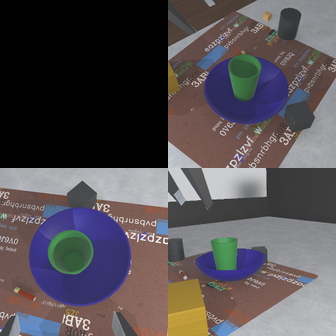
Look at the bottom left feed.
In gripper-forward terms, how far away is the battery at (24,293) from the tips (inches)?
6.2 inches in the pointing direction.
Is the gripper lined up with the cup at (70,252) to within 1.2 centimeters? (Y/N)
N.
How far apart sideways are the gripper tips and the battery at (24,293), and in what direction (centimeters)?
About 7.4 centimeters to the left, I think.
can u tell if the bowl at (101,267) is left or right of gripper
The bowl at (101,267)? right.
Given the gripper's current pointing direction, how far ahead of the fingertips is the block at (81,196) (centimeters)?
23.1 centimeters in the pointing direction.
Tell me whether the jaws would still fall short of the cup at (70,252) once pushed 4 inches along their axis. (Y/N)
Y.
